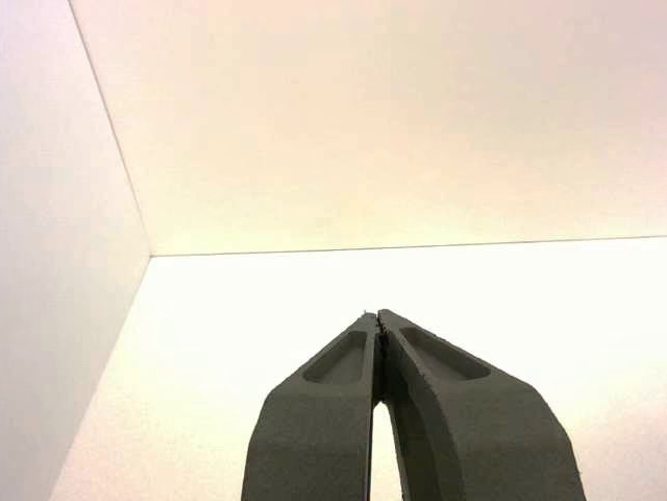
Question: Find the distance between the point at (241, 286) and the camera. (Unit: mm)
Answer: 537 mm

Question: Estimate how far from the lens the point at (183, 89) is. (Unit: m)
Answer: 0.462 m

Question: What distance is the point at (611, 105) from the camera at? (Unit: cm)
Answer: 48.1 cm

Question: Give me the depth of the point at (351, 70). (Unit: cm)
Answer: 45.3 cm

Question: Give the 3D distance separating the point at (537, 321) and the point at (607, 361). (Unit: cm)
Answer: 7.5 cm

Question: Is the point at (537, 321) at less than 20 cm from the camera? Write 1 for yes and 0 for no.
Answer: 0

